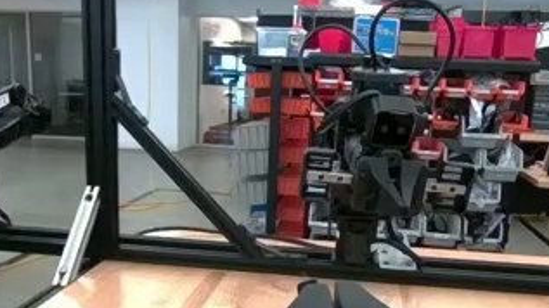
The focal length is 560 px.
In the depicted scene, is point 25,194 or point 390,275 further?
point 25,194

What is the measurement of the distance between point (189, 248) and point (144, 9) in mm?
4816

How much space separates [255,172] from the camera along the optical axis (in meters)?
2.893

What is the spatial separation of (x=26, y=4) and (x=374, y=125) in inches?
215.47

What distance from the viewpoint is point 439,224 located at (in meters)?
2.263

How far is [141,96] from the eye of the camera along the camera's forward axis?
5.299 meters

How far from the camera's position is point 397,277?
2.437 ft

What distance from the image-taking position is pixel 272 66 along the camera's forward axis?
8.916ft

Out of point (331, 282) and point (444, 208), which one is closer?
point (444, 208)

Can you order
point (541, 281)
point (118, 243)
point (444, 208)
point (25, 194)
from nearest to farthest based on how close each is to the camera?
point (444, 208) → point (541, 281) → point (118, 243) → point (25, 194)

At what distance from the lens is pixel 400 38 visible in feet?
7.883

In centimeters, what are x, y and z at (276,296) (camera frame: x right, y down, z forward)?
(0.2, 17.7, 68.1)

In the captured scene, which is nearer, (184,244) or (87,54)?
(87,54)

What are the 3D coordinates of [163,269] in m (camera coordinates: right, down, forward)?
(-0.155, 0.161, 0.770)

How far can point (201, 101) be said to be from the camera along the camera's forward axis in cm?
532.2

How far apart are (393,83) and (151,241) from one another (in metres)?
0.435

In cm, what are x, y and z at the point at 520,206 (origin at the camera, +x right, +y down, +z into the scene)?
(105.2, 22.9, 238.5)

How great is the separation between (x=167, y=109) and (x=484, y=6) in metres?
2.905

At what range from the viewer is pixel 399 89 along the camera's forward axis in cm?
64.4

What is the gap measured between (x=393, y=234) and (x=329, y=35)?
1878 millimetres

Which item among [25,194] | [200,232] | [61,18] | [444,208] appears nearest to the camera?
[444,208]

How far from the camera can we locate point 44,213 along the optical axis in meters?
3.529

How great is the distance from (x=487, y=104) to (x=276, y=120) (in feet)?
3.192
